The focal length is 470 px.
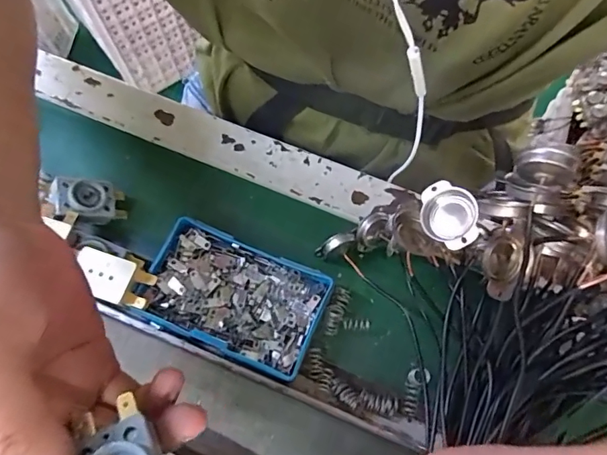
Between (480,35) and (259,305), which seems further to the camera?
(259,305)

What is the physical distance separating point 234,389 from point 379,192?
17.2 cm

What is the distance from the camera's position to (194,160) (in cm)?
35.7

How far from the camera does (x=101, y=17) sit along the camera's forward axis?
0.94 m

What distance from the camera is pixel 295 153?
1.180ft

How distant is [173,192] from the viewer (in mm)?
349

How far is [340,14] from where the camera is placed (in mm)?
274

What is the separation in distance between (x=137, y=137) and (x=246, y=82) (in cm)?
10.1

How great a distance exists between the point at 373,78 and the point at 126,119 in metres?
0.20

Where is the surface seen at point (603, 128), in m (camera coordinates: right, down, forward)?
(0.472, -0.155, 0.721)

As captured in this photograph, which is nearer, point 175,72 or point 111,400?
point 111,400

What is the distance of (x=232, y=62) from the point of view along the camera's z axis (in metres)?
0.40

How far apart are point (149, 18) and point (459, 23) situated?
0.94 meters

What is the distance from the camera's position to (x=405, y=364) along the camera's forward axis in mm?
310

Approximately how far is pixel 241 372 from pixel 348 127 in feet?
0.65

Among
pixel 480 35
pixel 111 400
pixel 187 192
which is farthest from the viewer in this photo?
pixel 187 192

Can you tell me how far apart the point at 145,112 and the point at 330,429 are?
0.891 feet

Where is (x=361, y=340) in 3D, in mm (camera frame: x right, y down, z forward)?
(40, 79, 323)

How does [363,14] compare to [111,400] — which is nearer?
[111,400]

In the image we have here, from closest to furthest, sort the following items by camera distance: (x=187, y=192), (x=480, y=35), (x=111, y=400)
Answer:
1. (x=111, y=400)
2. (x=480, y=35)
3. (x=187, y=192)

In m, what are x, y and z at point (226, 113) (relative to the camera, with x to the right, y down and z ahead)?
(-0.070, -0.104, 0.426)

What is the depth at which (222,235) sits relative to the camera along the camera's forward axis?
12.59 inches

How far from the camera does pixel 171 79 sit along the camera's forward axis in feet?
3.90
